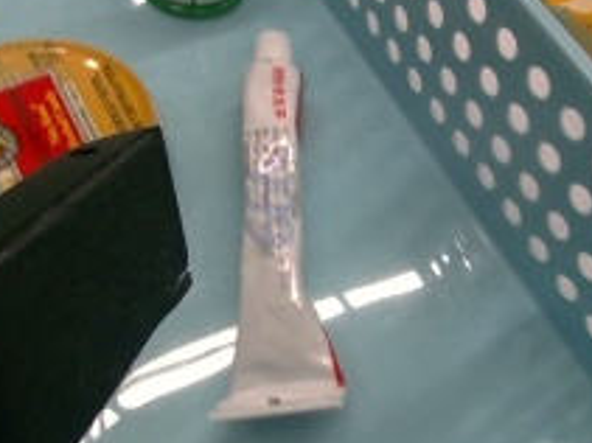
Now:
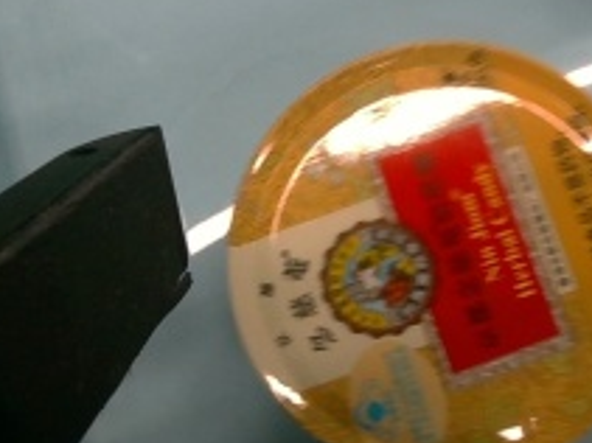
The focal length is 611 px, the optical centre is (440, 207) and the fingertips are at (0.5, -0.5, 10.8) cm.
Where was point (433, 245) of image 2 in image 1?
[18, 131]
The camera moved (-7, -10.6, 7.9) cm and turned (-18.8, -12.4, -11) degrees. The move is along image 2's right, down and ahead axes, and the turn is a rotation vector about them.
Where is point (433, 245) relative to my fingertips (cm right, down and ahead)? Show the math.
In image 1: (18, 131)
Lens distortion: small
With the camera's turn undone = (18, 131) rotated by (18.8, 12.4, 11) degrees = (195, -137)
Shift in y = -137 - 245 = -382 px
Pixels from centre = -137 - 207 = -344 px
Depth = (focal length × move down - pixels from centre × move ahead) / shift = (611 × (-10.6) - (-344) × 7.9) / (-382) = (-6476.6 - (-2717.6)) / (-382) = -3759 / (-382) = 9.8 cm
Right of the camera = (x - centre x) × depth / focal length = (433 - 440) × 9.8 / 611 = -0.1 cm
Down from the camera = (y - centre y) × depth / focal length = (245 - 207) × 9.8 / 611 = 0.6 cm
From the fingertips = (right, down, depth) - fingertips = (-0.1, 0.6, 9.8) - (0.5, -0.5, 10.8) = (-0.6, 1.1, -1.0) cm
Between the fingers? yes
